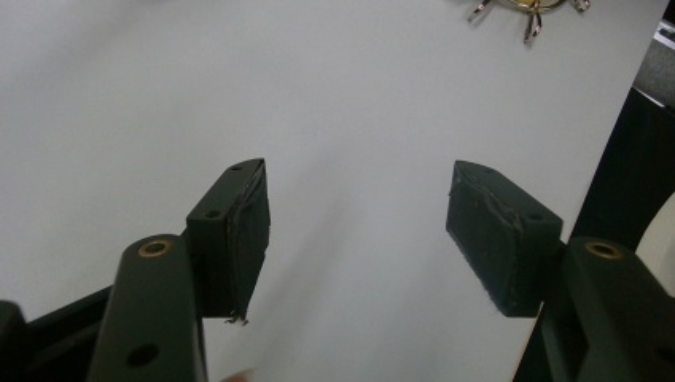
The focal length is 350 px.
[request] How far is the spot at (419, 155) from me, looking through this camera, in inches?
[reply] 7.5 in
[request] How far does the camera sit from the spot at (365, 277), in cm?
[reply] 16.2 cm
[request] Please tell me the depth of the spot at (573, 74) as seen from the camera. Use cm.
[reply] 23.1 cm
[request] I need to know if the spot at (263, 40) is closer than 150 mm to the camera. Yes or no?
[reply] no
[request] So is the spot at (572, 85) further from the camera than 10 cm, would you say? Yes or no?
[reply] yes
